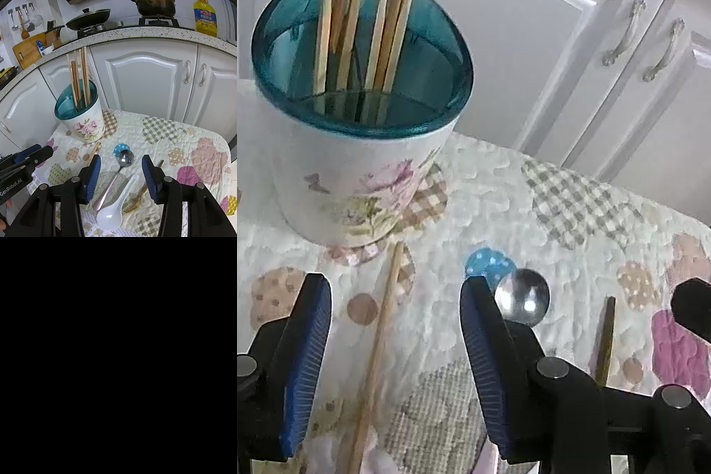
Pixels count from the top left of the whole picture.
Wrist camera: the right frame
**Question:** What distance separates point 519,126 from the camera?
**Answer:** 62.1 cm, roughly.

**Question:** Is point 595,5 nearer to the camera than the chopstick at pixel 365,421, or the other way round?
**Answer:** The chopstick at pixel 365,421 is closer to the camera.

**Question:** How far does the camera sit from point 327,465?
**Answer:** Roughly 19.2 cm from the viewpoint.

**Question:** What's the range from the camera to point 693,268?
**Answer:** Estimated at 38.7 cm.

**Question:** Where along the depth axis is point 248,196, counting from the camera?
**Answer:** Approximately 26.2 cm.

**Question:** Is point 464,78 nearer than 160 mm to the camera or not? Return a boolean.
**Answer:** false

